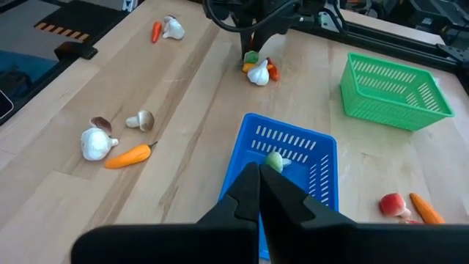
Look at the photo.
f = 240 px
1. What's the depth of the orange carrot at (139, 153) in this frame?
28.3 cm.
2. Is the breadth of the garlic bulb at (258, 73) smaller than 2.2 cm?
No.
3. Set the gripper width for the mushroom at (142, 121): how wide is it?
3.2 cm.
